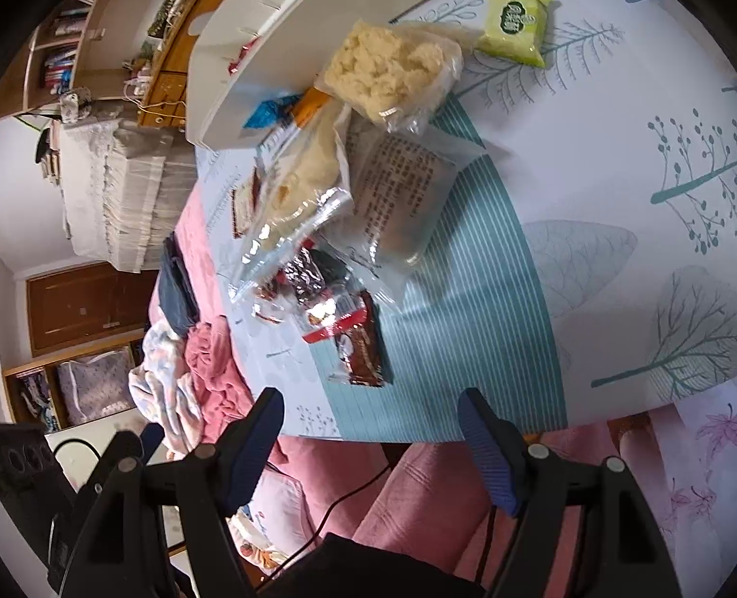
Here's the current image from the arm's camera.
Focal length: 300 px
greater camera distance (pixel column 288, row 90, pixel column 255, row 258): Pixel column 288, row 90.
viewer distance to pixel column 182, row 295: 94 cm.
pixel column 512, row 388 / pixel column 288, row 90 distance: 33 cm.
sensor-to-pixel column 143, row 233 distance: 159 cm.
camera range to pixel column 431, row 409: 22 cm.
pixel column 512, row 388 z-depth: 18 cm.
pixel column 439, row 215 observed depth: 18 cm.
